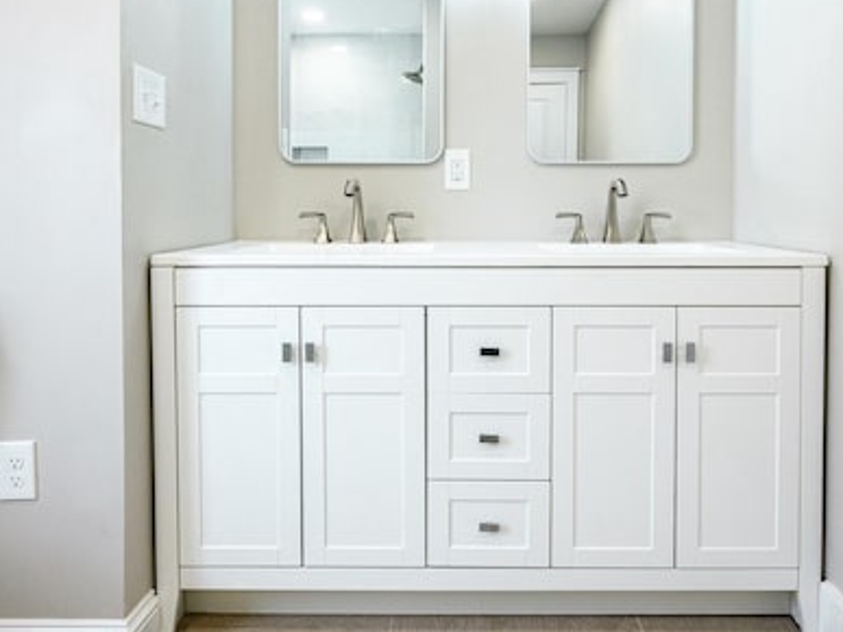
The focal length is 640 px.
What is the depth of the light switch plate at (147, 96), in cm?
134.9
